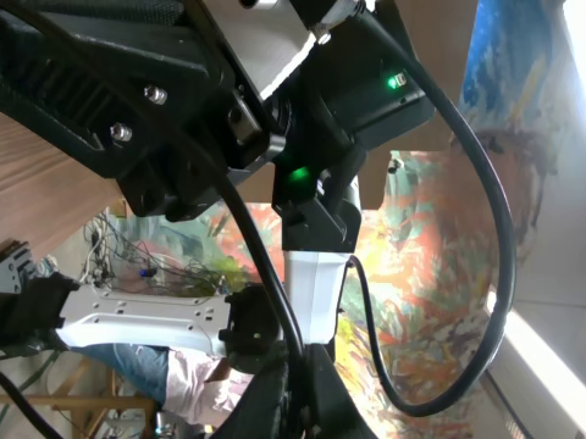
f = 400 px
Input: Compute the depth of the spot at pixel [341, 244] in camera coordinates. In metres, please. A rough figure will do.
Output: 0.3 m
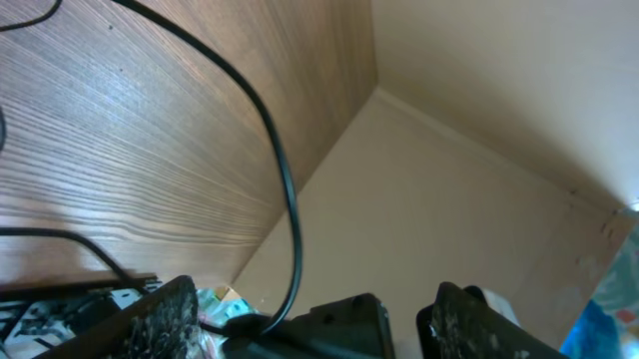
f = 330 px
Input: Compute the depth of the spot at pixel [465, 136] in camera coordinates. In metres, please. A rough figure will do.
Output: 0.9 m
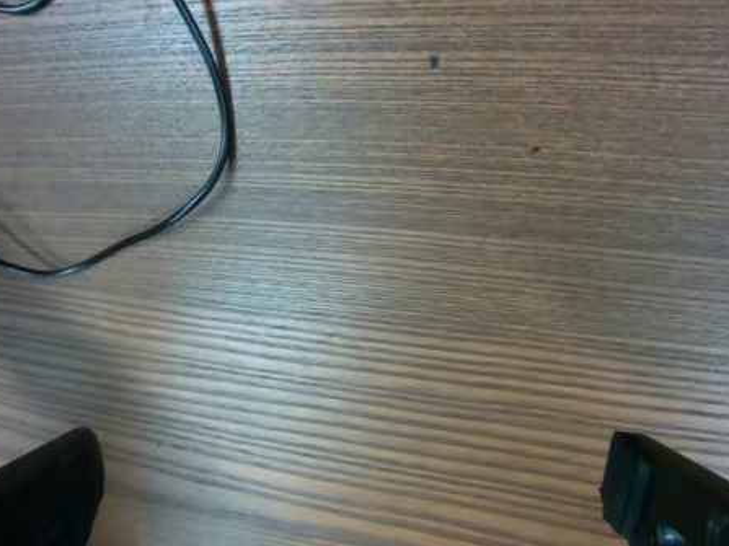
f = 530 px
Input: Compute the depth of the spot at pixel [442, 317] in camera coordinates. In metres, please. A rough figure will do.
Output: 0.2 m
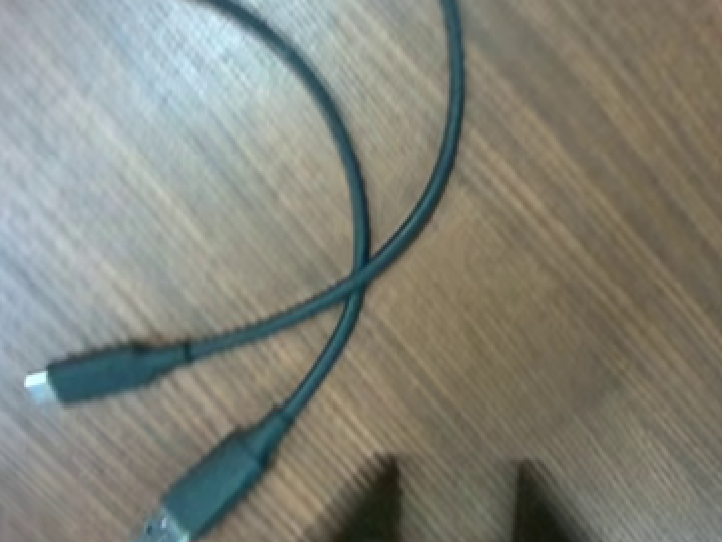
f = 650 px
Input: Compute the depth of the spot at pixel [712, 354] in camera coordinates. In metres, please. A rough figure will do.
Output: 0.2 m
